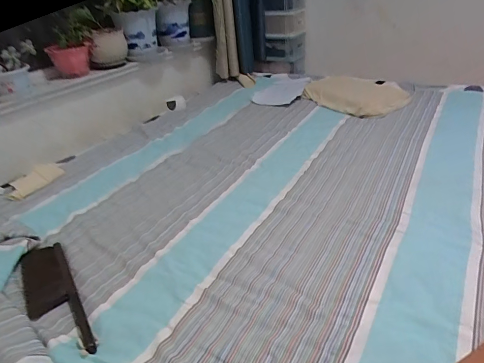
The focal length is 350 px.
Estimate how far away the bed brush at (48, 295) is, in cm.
71.6
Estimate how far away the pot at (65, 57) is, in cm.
128.7
